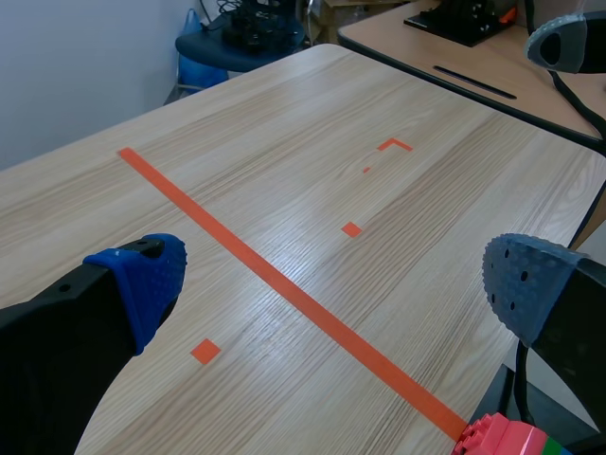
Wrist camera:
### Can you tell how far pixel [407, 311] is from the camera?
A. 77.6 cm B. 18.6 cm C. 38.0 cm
C

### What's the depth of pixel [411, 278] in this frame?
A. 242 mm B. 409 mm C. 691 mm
B

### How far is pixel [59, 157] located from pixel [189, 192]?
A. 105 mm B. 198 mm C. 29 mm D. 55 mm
B

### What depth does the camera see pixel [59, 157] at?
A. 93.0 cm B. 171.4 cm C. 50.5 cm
C

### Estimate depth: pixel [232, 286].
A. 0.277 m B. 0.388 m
B

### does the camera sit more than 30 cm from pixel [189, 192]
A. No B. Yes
B

